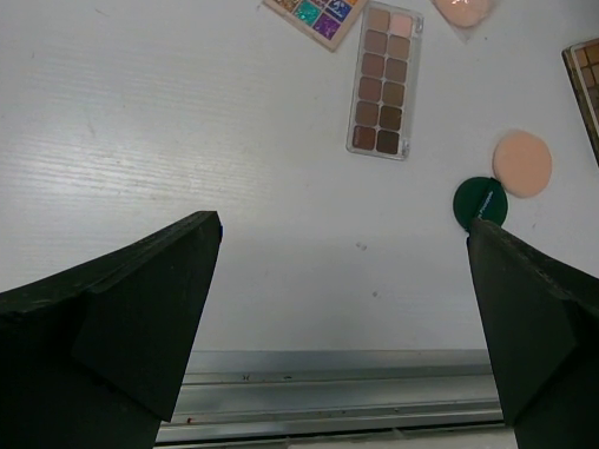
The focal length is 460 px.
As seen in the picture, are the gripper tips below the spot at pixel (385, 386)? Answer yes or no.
no
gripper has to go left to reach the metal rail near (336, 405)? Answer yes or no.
yes
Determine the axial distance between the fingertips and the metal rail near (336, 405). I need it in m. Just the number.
0.010
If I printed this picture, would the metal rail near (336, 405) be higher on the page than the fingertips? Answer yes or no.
no
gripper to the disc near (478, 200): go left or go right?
right
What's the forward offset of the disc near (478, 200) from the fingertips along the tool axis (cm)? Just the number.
15.7
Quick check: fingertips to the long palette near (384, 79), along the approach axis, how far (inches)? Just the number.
9.1
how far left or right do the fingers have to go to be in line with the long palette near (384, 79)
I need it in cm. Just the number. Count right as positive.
+2.6
